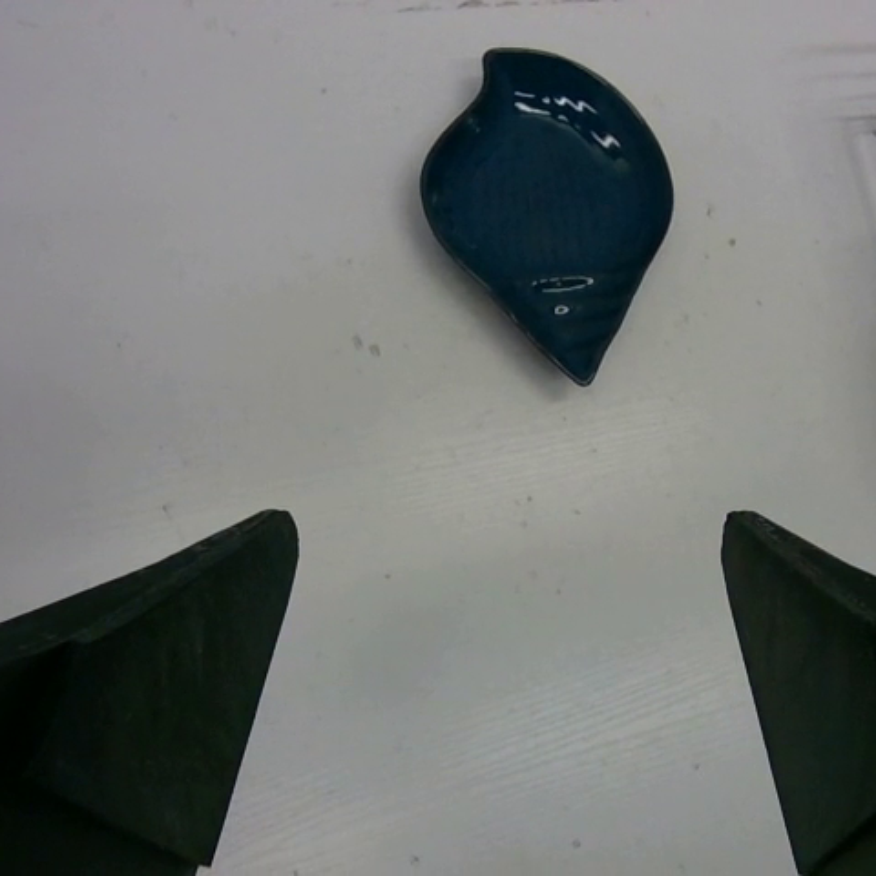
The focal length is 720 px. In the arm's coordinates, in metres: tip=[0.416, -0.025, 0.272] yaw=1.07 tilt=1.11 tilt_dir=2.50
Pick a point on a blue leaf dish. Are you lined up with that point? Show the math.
Blue leaf dish: pixel (548, 196)
Going straight down, the gripper lands at: (401, 569)
Offset right in the image ≈ 0.077 m
Offset up in the image ≈ 0.222 m
Image right, in the arm's axes = (cos(yaw), sin(yaw)) = (cos(1.07), sin(1.07)) = (0.480, 0.877)
Image up, in the arm's axes = (-sin(yaw), cos(yaw)) = (-0.877, 0.480)
Move = offset right × image right + offset up × image up = 0.077 × (0.480, 0.877) + 0.222 × (-0.877, 0.480) = (-0.158, 0.174) m
Target = tip + move = (0.416, -0.025) + (-0.158, 0.174) = (0.258, 0.149) m
Length of the move = √((-0.158)² + 0.174²) = 0.235 m
Lined up (within 0.02 m)? 0.235 ≥ 0.02, so no
